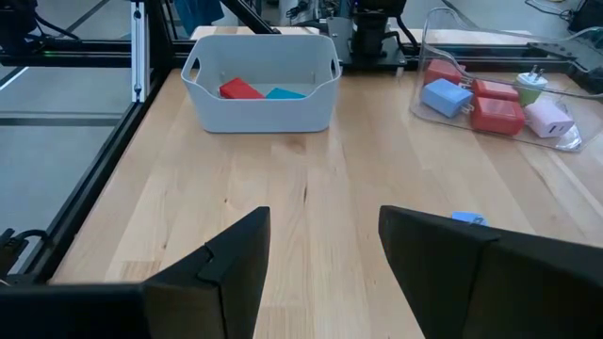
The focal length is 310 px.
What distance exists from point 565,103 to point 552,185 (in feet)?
0.70

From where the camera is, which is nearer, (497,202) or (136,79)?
(497,202)

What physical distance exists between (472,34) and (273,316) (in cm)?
71.3

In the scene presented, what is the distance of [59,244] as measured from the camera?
29.6 centimetres

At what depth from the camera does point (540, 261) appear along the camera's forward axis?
0.04 m

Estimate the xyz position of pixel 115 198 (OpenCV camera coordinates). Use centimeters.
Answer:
(-20.7, 3.3, 33.9)

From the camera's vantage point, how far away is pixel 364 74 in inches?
21.21

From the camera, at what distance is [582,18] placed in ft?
9.10

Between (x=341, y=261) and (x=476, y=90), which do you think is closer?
(x=341, y=261)

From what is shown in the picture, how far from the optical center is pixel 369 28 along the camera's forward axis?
506 mm

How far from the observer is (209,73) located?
0.45 metres

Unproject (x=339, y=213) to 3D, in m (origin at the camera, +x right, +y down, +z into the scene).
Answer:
(0.042, 0.048, 0.330)

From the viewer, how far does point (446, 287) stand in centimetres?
6.7

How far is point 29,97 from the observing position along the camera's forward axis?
1885 mm

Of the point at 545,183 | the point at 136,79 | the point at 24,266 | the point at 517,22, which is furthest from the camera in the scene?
the point at 517,22

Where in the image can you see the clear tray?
(443, 42)

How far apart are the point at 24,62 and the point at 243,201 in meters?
0.52

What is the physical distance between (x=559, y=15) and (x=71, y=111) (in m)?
4.37
